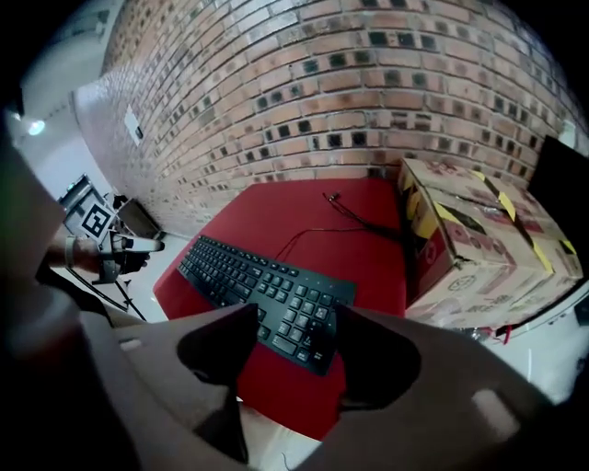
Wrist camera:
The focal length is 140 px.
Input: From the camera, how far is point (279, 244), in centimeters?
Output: 30.7 cm
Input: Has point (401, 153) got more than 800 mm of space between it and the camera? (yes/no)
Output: No
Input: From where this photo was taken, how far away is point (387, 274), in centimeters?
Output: 20.0 cm
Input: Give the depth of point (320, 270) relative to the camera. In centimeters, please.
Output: 23.7 cm
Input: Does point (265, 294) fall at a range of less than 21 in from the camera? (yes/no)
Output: Yes
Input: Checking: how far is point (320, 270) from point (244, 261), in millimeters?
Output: 149 mm
